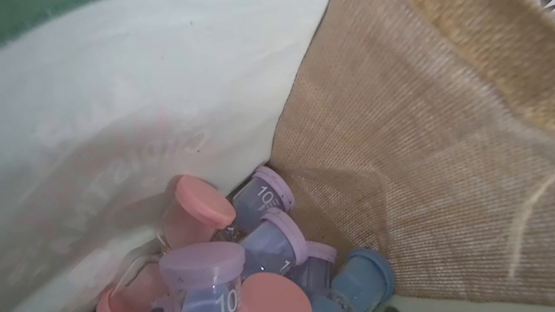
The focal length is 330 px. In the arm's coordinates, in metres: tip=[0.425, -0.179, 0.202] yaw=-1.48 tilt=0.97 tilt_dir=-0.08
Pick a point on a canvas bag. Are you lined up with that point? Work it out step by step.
Canvas bag: at (477, 164)
Going straight down, the gripper lands at: (215, 311)
Error right in the picture ≈ 0.098 m
Error up in the picture ≈ 0.051 m
Picture right, in the arm's axes = (cos(yaw), sin(yaw)) = (cos(-1.48), sin(-1.48)) = (0.091, -0.996)
Picture up, in the arm's axes = (-sin(yaw), cos(yaw)) = (0.996, 0.091)
Move = error right × picture right + error up × picture up = 0.098 × (0.091, -0.996) + 0.051 × (0.996, 0.091) = (0.060, -0.093) m
New position = tip + move = (0.425, -0.179) + (0.060, -0.093) = (0.485, -0.272) m
Distance to move = √(0.060² + (-0.093)²) = 0.111 m
Lined up (within 0.02 m)? 0.111 ≥ 0.02, so no
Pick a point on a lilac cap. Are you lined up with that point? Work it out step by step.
Lilac cap: at (278, 217)
Going straight down, the gripper lands at: (215, 311)
Error right in the picture ≈ 0.050 m
Error up in the picture ≈ 0.057 m
Picture right, in the arm's axes = (cos(yaw), sin(yaw)) = (cos(-1.48), sin(-1.48)) = (0.091, -0.996)
Picture up, in the arm's axes = (-sin(yaw), cos(yaw)) = (0.996, 0.091)
Move = error right × picture right + error up × picture up = 0.050 × (0.091, -0.996) + 0.057 × (0.996, 0.091) = (0.061, -0.045) m
New position = tip + move = (0.425, -0.179) + (0.061, -0.045) = (0.486, -0.224) m
Distance to move = √(0.061² + (-0.045)²) = 0.076 m
Lined up (within 0.02 m)? 0.076 ≥ 0.02, so no
